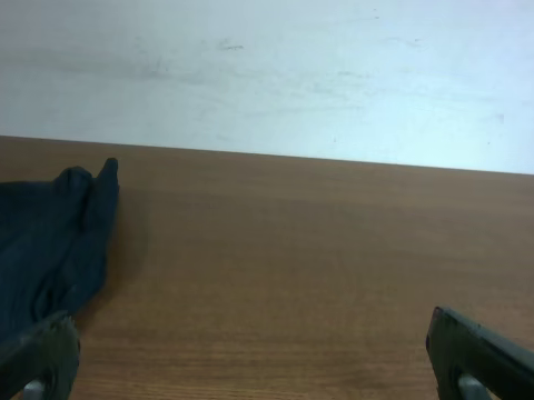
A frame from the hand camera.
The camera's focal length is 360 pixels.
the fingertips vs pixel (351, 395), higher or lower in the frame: Higher.
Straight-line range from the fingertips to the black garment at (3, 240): 317 mm.
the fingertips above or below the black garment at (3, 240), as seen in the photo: Below.
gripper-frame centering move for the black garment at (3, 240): Left by 225 mm, down by 100 mm.
